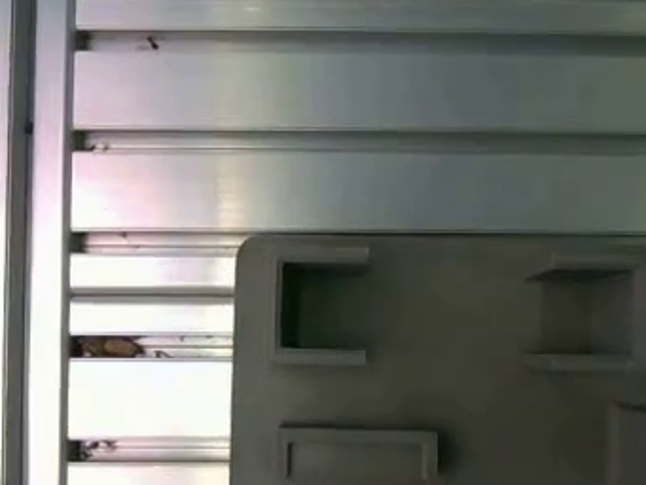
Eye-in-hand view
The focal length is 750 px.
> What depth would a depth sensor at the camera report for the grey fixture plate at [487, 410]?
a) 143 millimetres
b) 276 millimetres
b)
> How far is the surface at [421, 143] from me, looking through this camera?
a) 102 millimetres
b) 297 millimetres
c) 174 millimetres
b)
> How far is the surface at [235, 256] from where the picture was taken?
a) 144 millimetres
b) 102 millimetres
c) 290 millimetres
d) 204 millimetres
c)
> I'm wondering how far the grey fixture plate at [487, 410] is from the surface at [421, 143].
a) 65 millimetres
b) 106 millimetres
b)
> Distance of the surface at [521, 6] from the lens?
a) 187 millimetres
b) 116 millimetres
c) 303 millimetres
c)
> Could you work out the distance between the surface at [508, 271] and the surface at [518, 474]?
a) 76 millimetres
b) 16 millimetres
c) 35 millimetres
a)
